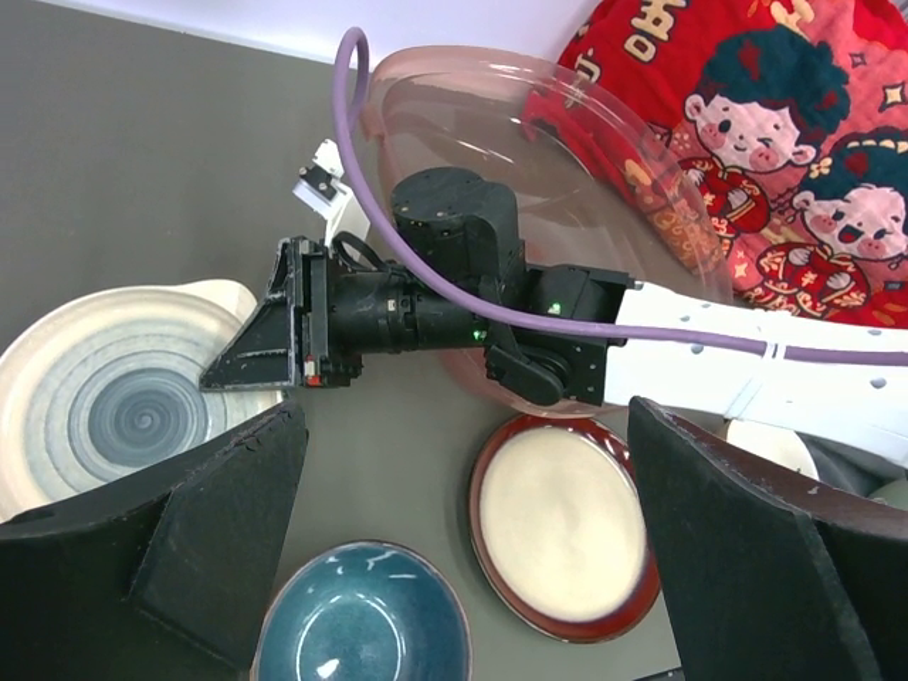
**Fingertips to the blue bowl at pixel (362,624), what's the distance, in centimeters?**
31.9 centimeters.

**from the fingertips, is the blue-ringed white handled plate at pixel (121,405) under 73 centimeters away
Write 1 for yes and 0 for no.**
1

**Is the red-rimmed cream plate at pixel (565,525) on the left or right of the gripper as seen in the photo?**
Right.

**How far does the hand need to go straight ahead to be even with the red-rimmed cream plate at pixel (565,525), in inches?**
4.4 inches.

